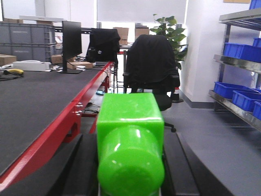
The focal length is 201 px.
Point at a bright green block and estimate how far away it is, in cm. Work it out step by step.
Pixel: (129, 118)
Endpoints: (97, 144), (163, 144)
Apparent span = 163 - 97 = 66 px
Actual span ≈ 2.9 cm
Distance from the camera = focal length · actual span / apparent span = 201 · 2.9 / 66 = 8.8 cm
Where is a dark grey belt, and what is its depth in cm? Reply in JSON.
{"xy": [32, 98], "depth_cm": 113.2}
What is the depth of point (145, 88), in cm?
234.0
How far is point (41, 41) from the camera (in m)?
2.190
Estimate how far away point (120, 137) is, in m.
0.081
